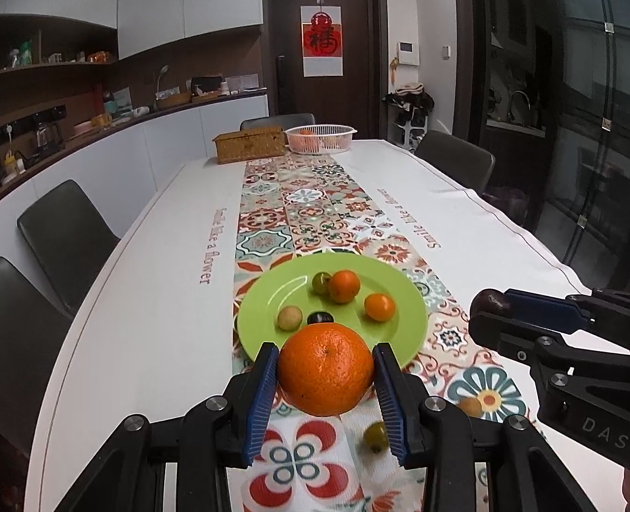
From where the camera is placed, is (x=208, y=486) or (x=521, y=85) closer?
(x=208, y=486)

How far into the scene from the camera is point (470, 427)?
0.061m

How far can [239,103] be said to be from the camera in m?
1.689

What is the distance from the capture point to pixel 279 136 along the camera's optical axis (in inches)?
38.04

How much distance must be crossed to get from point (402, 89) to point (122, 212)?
6.891 feet

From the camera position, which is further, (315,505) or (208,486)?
(315,505)

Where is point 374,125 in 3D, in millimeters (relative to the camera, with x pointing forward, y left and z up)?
(2318, -508, 1163)

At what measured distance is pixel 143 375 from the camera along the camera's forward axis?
0.271m

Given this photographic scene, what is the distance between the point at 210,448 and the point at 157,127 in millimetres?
2108

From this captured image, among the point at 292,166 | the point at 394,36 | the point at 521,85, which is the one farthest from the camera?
the point at 521,85

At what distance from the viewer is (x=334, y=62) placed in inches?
78.72

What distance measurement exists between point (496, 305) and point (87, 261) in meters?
1.129

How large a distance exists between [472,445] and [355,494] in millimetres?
183

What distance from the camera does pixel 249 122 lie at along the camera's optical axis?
121.7cm

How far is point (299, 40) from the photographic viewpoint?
6.068 feet

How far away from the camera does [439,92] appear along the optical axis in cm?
174.8

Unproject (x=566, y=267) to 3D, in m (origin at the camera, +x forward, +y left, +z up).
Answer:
(0.381, -0.465, -0.011)

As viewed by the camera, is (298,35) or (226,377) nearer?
(226,377)

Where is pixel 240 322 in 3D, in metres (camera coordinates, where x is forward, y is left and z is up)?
(0.311, 0.085, -0.074)

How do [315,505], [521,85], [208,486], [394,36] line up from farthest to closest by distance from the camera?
[521,85] → [394,36] → [315,505] → [208,486]

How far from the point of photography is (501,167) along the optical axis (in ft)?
6.313

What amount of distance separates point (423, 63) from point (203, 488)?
8.416 ft

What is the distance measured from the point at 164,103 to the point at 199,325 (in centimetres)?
198.8
